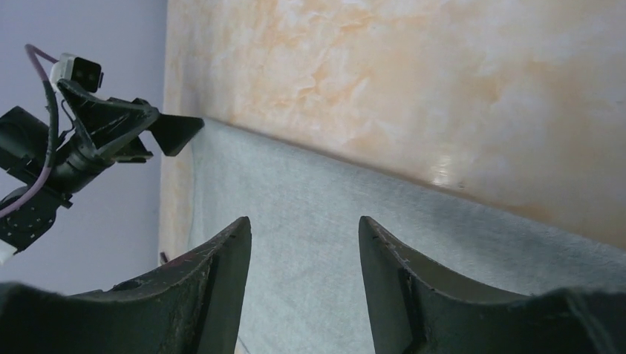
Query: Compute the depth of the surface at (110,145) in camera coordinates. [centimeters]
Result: Its depth is about 35.7 cm.
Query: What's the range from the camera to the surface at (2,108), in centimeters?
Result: Looks like 57.1 cm.
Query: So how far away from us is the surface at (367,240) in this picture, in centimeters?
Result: I'd estimate 12.7 cm.
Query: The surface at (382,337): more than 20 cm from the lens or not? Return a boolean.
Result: False
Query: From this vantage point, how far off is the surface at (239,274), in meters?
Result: That's 0.120 m.
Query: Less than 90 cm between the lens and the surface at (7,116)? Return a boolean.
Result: True
